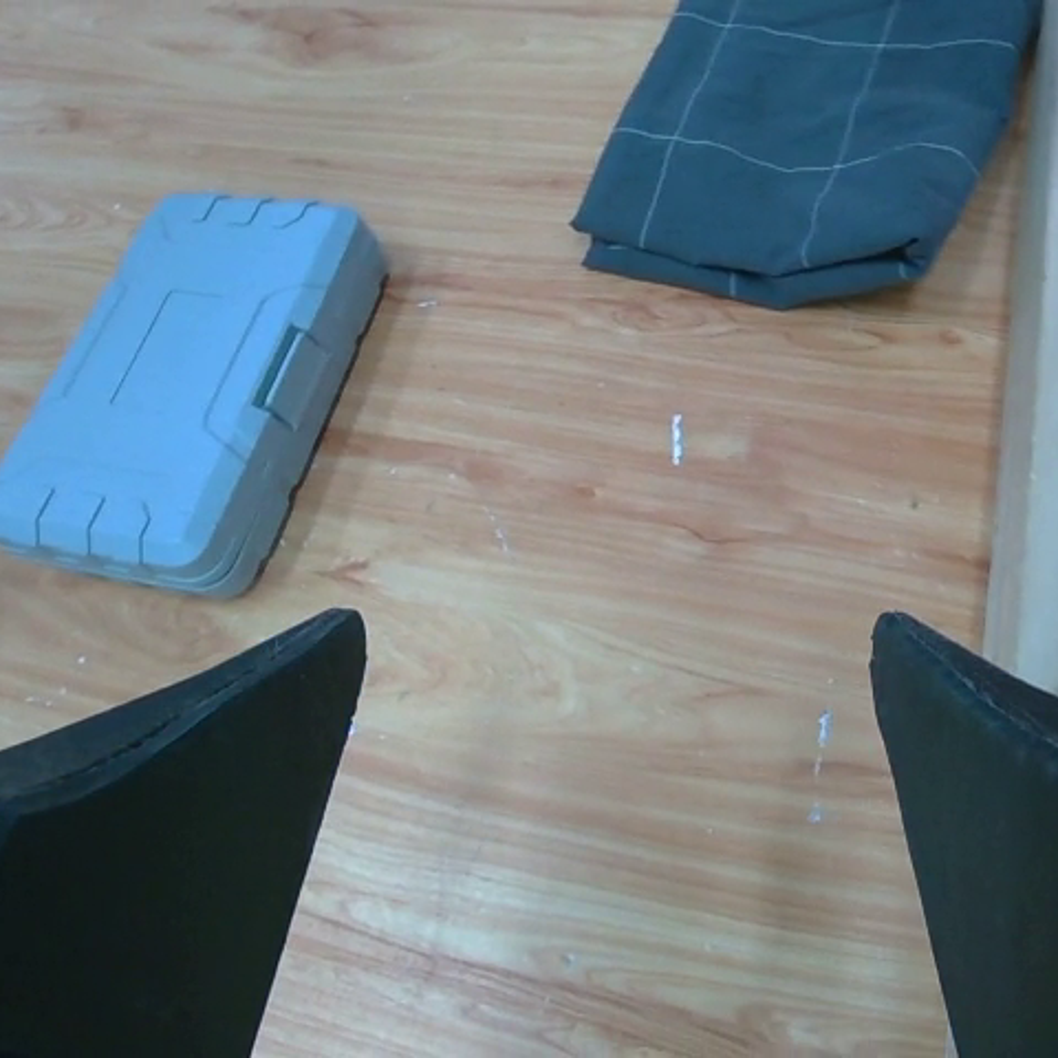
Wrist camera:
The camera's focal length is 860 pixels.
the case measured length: 19.6 cm
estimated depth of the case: 35.9 cm
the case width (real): 12.1 cm
